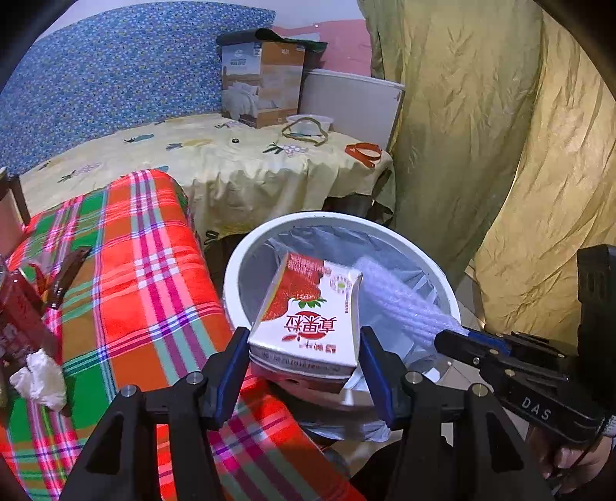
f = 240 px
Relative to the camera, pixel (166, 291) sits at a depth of 17.7 cm.
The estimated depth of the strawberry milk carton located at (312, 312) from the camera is 11.6 cm.
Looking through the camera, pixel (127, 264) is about 18.7 cm away.
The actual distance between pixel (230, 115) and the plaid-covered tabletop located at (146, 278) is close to 136.6 cm.
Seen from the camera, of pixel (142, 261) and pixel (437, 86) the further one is pixel (437, 86).
